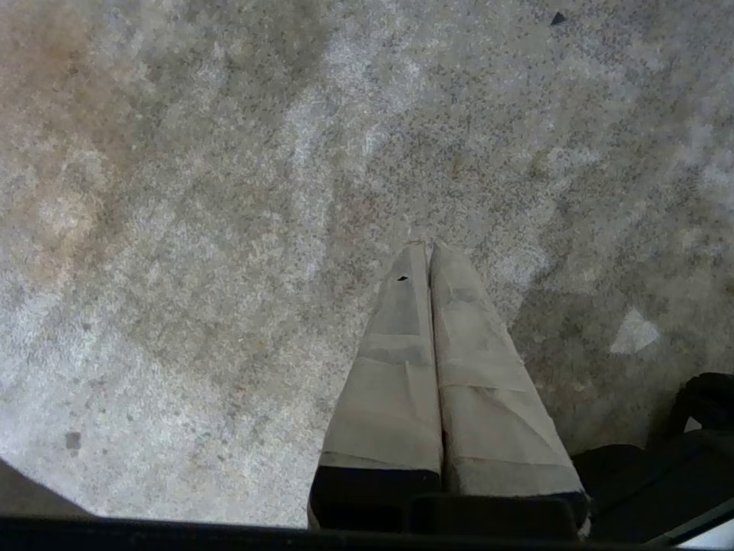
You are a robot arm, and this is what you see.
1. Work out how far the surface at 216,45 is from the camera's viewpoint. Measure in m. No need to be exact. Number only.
0.49
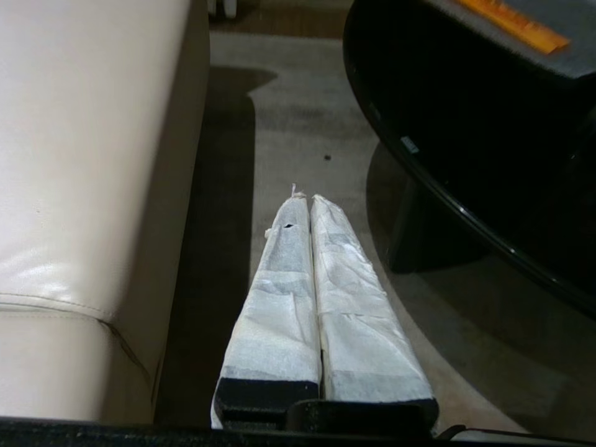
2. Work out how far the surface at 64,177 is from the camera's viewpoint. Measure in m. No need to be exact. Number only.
0.37
